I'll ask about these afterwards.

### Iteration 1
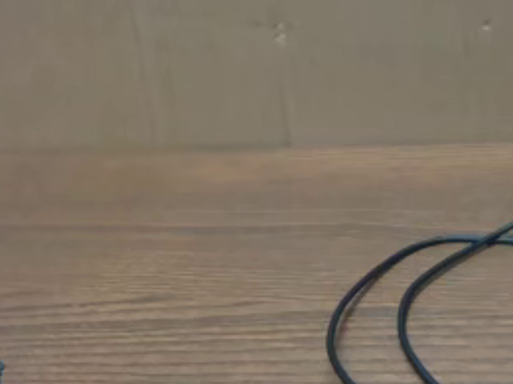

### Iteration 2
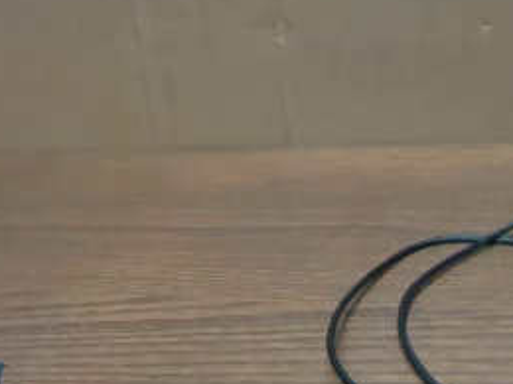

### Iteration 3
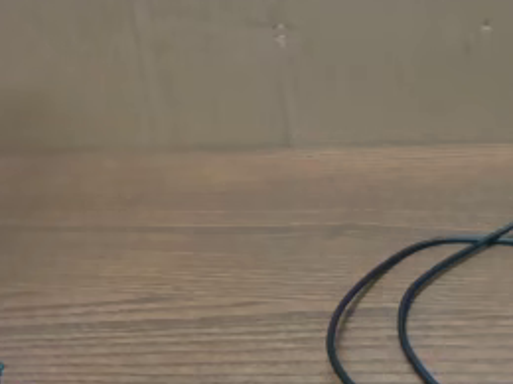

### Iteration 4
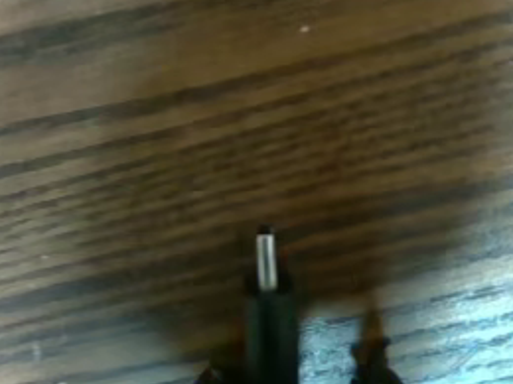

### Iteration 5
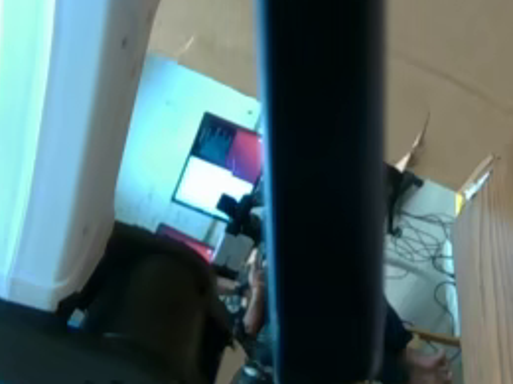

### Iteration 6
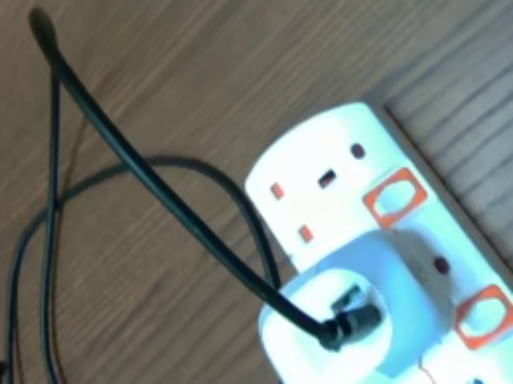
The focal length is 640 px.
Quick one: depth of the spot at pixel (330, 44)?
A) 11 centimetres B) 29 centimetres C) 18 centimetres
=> B
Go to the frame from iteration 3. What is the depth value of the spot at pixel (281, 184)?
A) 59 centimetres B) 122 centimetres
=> A
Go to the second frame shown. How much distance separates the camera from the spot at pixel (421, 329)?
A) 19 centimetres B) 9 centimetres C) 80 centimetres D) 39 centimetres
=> D
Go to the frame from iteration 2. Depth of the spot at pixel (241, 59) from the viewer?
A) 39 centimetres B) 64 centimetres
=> B
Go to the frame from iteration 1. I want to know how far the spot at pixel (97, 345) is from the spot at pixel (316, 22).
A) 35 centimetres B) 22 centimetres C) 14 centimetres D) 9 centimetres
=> A
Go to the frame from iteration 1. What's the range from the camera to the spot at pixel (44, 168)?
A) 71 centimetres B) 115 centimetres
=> A
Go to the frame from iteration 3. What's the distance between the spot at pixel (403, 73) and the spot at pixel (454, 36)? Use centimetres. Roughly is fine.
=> 6 centimetres
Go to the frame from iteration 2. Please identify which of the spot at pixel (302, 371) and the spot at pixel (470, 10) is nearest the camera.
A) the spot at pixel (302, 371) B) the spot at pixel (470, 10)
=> A
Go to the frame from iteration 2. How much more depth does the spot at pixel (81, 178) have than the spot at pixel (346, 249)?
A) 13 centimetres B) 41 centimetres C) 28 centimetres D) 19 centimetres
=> D
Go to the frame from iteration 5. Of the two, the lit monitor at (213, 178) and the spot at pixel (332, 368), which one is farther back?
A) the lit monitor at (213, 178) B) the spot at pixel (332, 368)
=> A
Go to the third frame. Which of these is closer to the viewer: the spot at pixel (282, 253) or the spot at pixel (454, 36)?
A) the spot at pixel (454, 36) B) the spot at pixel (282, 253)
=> B
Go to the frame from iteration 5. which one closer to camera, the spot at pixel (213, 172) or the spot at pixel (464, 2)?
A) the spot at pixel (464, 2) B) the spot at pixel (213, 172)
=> A
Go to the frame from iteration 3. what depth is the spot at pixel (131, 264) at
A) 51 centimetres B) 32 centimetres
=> A
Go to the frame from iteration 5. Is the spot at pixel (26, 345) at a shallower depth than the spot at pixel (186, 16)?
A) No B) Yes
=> B
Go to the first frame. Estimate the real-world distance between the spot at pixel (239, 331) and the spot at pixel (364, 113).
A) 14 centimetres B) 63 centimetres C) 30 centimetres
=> C
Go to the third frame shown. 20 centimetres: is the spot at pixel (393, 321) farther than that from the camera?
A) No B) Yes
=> B
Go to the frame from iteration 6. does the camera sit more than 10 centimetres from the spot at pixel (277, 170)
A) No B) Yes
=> B
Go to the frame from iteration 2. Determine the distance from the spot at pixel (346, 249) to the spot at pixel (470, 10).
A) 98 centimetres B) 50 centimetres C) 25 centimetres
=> C
